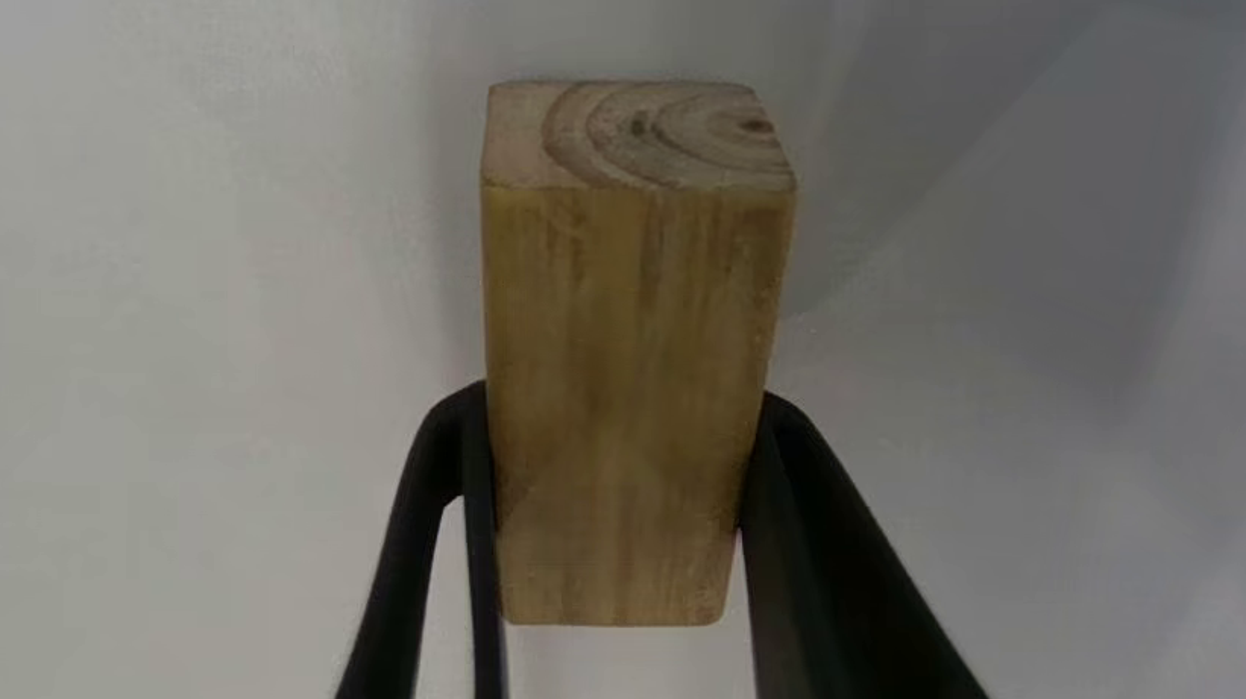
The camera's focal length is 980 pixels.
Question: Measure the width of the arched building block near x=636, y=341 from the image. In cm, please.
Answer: 2.8cm

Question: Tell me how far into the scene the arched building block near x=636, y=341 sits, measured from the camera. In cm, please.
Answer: 9.4cm

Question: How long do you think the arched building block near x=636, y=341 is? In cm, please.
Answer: 6.3cm

